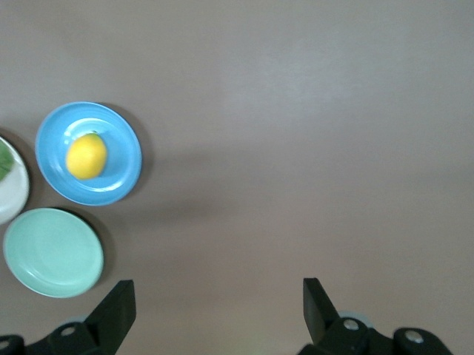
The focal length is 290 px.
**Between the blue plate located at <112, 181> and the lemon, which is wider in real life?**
The blue plate.

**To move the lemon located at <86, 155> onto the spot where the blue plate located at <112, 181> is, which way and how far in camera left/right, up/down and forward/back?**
2.1 cm right; 4.6 cm down; 5.7 cm forward.

